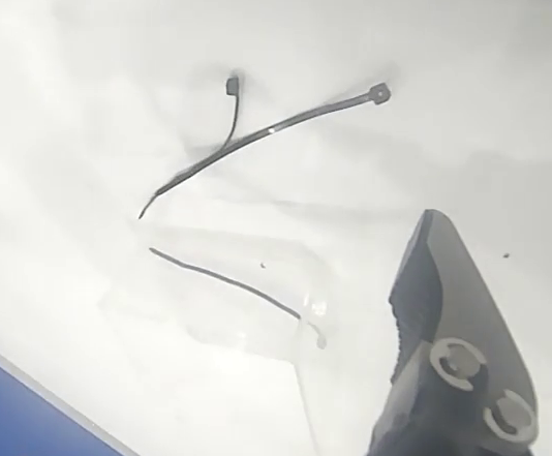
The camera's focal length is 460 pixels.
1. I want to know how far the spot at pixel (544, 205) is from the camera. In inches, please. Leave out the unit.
6.2
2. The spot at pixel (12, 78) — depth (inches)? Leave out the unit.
7.5
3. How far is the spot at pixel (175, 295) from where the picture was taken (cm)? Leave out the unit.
29.6
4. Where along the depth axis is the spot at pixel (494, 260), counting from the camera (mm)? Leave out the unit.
180
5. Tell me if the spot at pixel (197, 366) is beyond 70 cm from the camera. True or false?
false
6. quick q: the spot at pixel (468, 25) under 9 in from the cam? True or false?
true
